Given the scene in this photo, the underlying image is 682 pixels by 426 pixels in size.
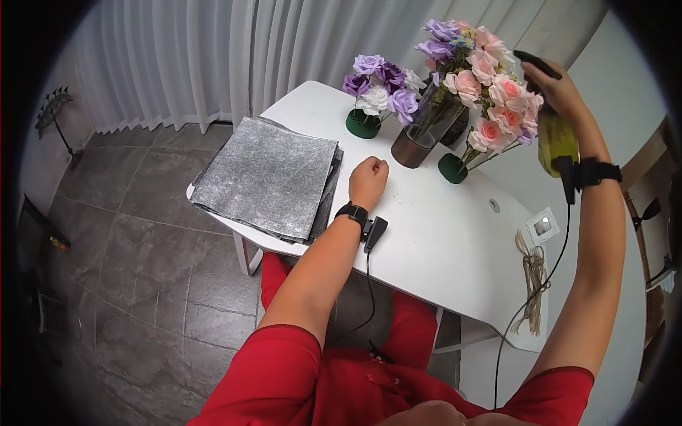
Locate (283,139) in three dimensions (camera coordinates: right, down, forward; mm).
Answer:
(-166, -197, 490)

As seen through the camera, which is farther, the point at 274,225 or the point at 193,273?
the point at 193,273

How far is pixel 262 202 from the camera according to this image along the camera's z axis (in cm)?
40.5

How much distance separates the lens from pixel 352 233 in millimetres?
381

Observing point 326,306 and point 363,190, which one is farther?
point 363,190

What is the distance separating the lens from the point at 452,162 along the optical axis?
0.60 metres

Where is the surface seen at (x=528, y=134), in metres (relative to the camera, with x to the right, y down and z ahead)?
(0.456, -0.220, 0.390)

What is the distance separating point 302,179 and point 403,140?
286 mm

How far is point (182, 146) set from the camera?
1.18 meters

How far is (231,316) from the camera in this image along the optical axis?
898 mm

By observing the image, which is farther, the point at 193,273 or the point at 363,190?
the point at 193,273

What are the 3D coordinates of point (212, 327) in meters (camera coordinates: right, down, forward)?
(-0.697, 0.536, 0.833)

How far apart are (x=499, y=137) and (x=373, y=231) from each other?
1.133ft

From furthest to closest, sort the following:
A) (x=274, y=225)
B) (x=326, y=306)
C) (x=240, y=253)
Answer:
(x=240, y=253), (x=274, y=225), (x=326, y=306)

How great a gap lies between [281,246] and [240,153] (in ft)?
0.78

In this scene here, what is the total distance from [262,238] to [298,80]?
1.15m

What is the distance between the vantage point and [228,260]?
39.57 inches

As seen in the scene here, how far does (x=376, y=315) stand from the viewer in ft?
3.76

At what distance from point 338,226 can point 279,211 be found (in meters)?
0.12

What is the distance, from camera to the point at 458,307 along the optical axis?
1.439 ft

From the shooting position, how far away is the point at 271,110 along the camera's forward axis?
0.55m

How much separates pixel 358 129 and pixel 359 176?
8.23 inches

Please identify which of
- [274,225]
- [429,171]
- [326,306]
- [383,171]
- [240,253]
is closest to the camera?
[326,306]
